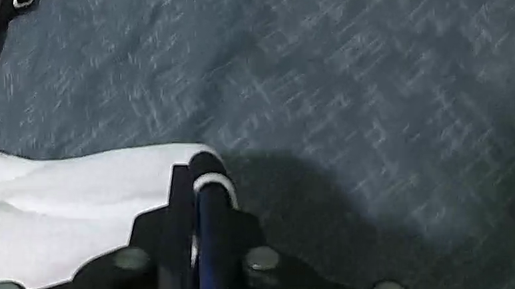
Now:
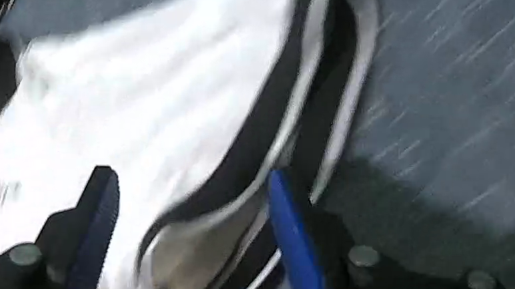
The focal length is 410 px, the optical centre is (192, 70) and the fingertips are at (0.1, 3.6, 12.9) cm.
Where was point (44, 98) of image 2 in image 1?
out of view
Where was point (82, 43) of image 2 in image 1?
[15, 166]
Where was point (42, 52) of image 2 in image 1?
out of view
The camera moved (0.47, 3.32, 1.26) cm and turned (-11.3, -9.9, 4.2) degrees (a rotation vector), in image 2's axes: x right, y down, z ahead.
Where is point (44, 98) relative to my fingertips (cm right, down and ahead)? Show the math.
Match in image 1: out of view, so can't triangulate
Estimated depth ≈ 27.4 cm
Right of the camera ≈ -10.3 cm
Down from the camera ≈ 2.0 cm
From the fingertips = (right, down, depth) - fingertips = (-10.3, 2.0, 27.4) - (0.1, 3.6, 12.9) = (-10.4, -1.6, 14.5) cm
Would the fingertips close on that exact spot? no
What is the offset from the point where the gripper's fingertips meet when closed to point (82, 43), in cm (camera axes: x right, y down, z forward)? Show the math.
Match in image 1: (15, 166)
Lens distortion: too large to triangulate
Estimated depth ≈ 26.1 cm
Right of the camera ≈ -7.2 cm
Down from the camera ≈ -1.7 cm
From the fingertips = (right, down, depth) - fingertips = (-7.2, -1.7, 26.1) - (0.1, 3.6, 12.9) = (-7.3, -5.3, 13.2) cm
Would the fingertips close on that exact spot? no
